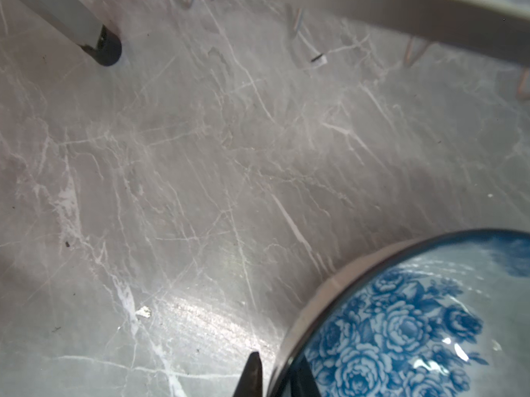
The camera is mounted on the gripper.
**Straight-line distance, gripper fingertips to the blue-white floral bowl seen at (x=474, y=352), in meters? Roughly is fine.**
Approximately 0.09m.

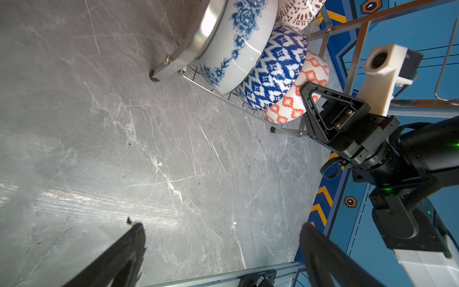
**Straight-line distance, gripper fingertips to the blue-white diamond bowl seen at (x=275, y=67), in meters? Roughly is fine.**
Approximately 0.17m.

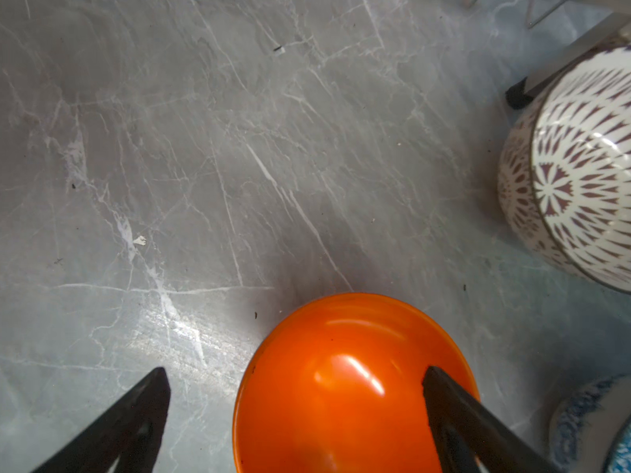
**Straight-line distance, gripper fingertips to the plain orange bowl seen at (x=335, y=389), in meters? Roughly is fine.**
Approximately 0.07m.

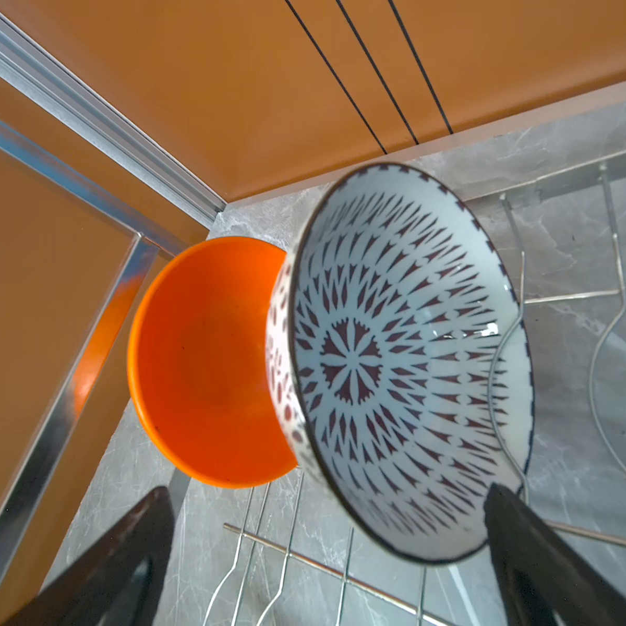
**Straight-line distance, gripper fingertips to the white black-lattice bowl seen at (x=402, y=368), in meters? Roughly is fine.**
Approximately 0.07m.

